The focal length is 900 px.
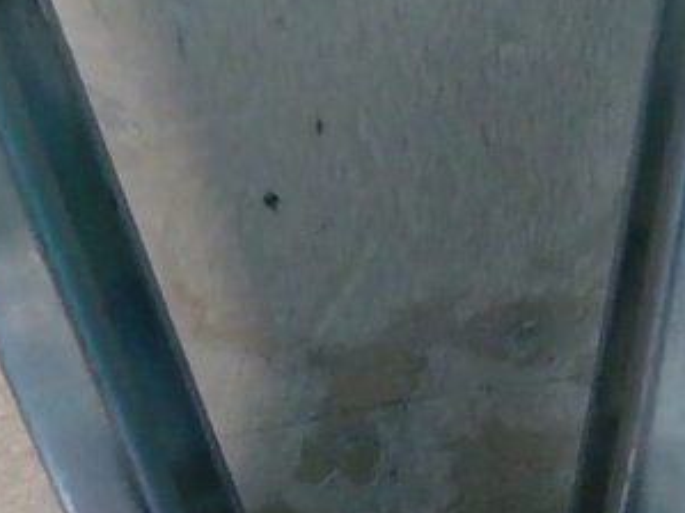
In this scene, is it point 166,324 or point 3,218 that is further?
point 166,324

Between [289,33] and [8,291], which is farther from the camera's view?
[289,33]

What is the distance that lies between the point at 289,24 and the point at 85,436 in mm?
43

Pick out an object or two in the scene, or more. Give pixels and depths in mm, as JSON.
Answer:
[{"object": "stained tabletop", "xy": [413, 88], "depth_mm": 87}]

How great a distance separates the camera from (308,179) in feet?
0.292

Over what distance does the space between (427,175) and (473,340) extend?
17 mm

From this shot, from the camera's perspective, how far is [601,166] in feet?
0.286

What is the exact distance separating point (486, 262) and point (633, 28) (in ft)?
0.086

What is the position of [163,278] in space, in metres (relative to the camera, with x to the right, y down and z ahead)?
(-0.018, 0.002, 0.091)

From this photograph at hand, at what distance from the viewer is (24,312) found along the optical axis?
0.066m

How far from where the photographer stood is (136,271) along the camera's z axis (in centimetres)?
8.9

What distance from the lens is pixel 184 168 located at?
89 millimetres

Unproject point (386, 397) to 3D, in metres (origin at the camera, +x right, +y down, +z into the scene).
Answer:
(0.005, 0.014, 0.091)

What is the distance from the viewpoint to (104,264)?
87 millimetres

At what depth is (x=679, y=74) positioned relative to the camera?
0.084 metres

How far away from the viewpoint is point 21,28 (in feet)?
0.277

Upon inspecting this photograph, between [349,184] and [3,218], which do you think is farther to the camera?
[349,184]
